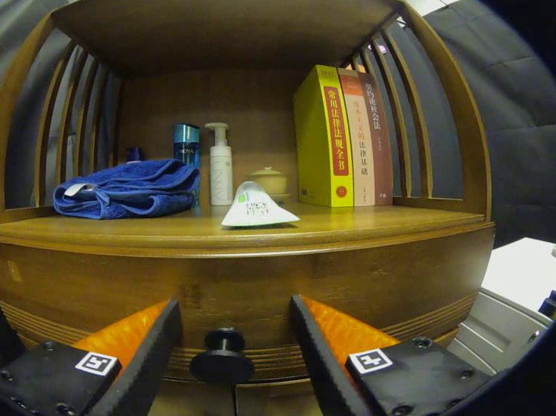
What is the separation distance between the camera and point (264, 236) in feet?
0.501

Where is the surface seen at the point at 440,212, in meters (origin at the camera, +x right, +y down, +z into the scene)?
(0.194, 0.006, 0.239)

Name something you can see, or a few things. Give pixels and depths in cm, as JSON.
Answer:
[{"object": "drawer", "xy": [232, 287], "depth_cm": 14.1}, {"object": "tube", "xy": [255, 208], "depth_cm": 20.1}, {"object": "towel", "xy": [128, 188], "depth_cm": 23.2}, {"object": "yellow book", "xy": [325, 137], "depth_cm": 36.2}, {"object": "table", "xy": [172, 232], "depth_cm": 16.2}, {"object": "glossy dark knob", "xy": [222, 357], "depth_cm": 10.4}]

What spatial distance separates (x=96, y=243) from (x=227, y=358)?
12.4 centimetres

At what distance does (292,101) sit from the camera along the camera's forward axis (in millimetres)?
515

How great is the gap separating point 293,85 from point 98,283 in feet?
1.908

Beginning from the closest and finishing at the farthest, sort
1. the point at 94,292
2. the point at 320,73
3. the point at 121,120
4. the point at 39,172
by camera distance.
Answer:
the point at 94,292 < the point at 39,172 < the point at 320,73 < the point at 121,120

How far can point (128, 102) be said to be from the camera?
0.455 m

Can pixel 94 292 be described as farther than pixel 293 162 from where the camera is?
No

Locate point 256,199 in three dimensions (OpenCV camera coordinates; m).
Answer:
(-0.019, -0.008, 0.216)

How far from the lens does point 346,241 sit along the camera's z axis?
0.524 ft

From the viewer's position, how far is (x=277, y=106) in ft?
1.674

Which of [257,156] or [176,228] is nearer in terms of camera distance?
[176,228]

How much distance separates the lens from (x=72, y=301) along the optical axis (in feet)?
0.401

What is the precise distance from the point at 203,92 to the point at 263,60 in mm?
169

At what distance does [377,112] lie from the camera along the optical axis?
1.197 feet

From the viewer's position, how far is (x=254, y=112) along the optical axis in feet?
1.650

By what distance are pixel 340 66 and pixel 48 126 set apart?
0.621 meters
